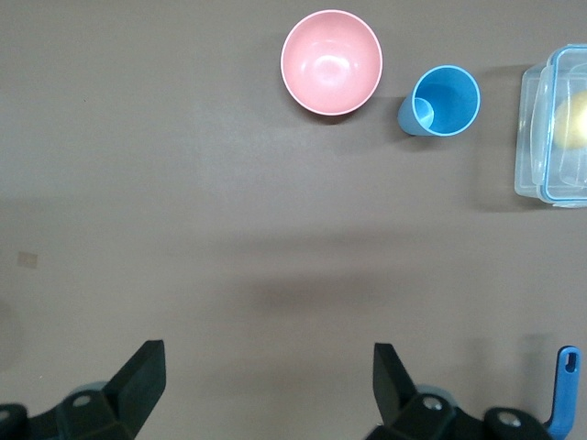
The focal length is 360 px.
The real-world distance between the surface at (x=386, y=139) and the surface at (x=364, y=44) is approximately 13.7 cm.
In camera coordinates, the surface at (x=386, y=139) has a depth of 53.4 cm.
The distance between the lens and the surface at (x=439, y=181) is 54.2 cm.
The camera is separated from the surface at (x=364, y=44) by 48.1 cm.
